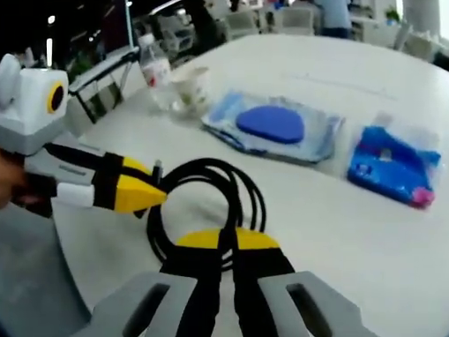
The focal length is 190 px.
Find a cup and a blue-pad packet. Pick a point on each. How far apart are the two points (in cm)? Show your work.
Cup: pixel (190, 83), depth ≈ 29.9 cm
Blue-pad packet: pixel (315, 147), depth ≈ 21.5 cm
Gap in the image plane ≈ 20.3 cm
Depth gap = 29.9 - 21.5 = 8.4 cm
Total distance = sqrt(gap in the image plane^2 + depth gap^2) = sqrt(20.3^2 + 8.4^2) = 22.0 cm
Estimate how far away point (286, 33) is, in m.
2.057
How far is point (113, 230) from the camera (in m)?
0.195
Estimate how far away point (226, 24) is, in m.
2.196
